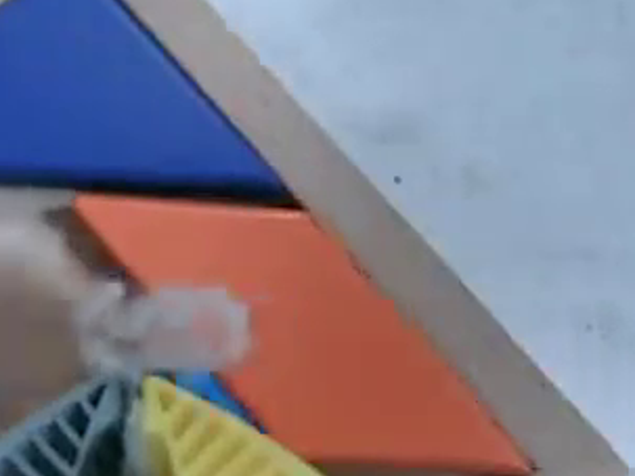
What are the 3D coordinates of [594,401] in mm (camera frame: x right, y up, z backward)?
(41, -24, -149)

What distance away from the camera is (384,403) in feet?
0.441

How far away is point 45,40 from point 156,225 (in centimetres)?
3.2

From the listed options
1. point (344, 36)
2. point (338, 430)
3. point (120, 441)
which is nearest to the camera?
point (120, 441)

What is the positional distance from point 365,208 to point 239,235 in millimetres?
19

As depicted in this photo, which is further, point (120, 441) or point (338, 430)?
point (338, 430)

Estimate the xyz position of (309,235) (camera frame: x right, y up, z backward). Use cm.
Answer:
(-0.1, 0.0, -13.7)

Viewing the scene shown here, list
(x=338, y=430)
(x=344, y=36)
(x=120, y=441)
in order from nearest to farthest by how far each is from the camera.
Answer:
(x=120, y=441) < (x=338, y=430) < (x=344, y=36)

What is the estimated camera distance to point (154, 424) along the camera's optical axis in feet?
0.362

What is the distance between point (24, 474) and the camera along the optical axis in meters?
0.100

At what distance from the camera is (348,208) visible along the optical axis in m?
0.139

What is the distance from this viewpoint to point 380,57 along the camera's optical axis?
153mm

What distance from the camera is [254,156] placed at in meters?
0.137

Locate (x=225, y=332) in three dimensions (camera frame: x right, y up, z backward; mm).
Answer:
(-12, -12, -122)

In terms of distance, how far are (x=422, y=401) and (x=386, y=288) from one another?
1.6cm

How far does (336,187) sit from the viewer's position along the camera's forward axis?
0.139 m

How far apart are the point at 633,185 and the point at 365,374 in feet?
0.179

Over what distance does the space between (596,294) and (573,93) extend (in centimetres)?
3.2

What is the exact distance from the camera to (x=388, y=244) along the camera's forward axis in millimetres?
139

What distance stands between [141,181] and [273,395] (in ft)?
0.117

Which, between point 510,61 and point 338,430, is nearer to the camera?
point 338,430

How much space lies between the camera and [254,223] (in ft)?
0.445

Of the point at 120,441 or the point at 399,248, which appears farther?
the point at 399,248
